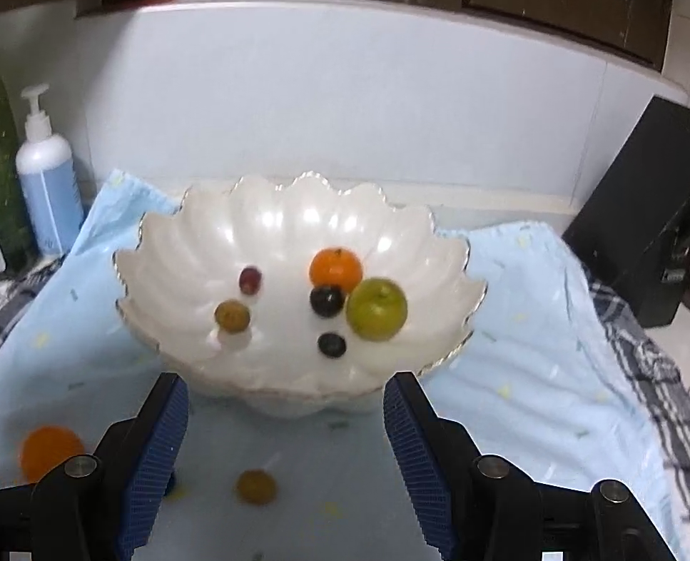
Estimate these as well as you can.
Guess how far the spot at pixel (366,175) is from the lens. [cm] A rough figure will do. 47 cm
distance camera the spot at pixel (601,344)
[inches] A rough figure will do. 15 in
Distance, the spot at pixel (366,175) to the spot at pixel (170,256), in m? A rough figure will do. 0.23 m
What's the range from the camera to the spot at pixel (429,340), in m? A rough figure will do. 0.32 m
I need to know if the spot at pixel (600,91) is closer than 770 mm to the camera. yes
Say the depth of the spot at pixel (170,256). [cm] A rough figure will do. 36 cm
